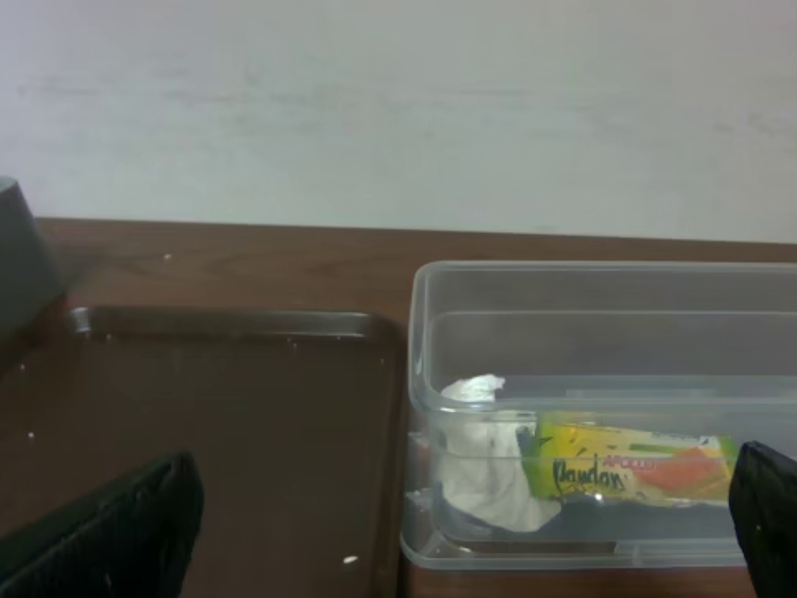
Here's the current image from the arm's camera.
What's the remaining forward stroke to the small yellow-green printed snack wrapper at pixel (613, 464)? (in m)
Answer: 0.163 m more.
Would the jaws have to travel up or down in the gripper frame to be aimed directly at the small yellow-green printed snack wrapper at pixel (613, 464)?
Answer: Move the gripper down.
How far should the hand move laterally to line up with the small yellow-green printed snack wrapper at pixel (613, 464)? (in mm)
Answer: Estimate: 87 mm to the right.
